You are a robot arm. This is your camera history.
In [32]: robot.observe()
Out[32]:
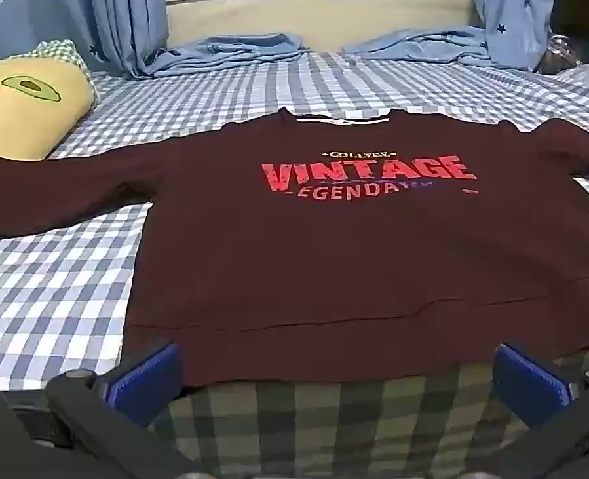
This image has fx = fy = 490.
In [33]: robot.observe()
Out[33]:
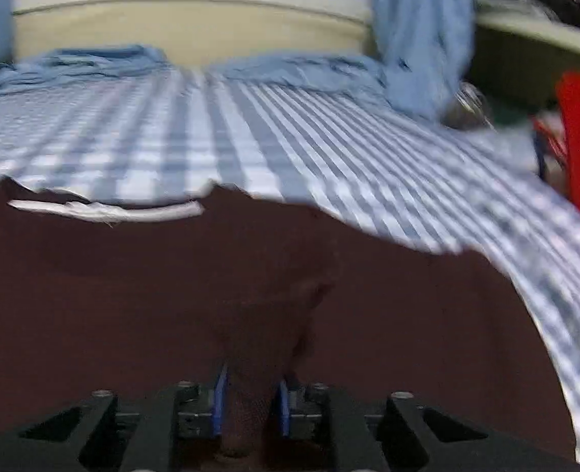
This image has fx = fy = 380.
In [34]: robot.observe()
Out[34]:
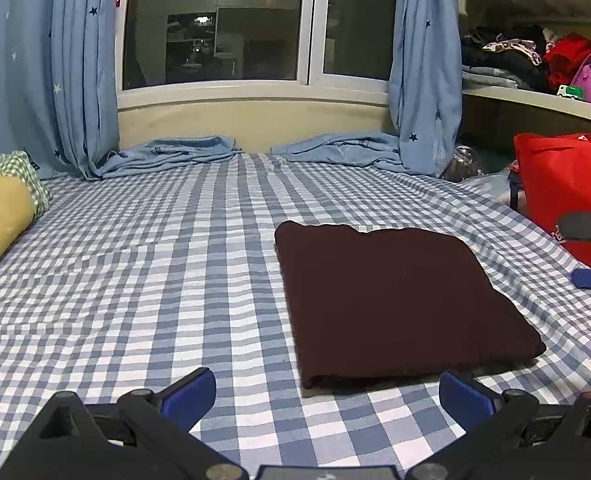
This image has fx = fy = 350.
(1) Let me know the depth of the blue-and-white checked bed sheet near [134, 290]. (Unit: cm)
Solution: 47.4
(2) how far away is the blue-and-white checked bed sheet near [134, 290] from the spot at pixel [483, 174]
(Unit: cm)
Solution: 122.9
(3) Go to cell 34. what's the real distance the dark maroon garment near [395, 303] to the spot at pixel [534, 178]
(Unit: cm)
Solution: 57.4
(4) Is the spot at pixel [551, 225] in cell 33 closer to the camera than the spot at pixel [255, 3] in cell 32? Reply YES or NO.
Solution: YES
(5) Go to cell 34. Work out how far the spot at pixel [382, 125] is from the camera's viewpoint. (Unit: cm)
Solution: 150.0
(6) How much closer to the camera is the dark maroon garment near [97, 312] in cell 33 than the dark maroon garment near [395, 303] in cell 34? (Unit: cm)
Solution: 23.5
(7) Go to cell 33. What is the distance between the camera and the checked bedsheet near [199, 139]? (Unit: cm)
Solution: 48.9
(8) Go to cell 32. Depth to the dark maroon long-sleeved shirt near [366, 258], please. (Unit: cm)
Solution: 44.7
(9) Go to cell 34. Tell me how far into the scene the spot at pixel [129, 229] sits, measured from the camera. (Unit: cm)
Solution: 68.2
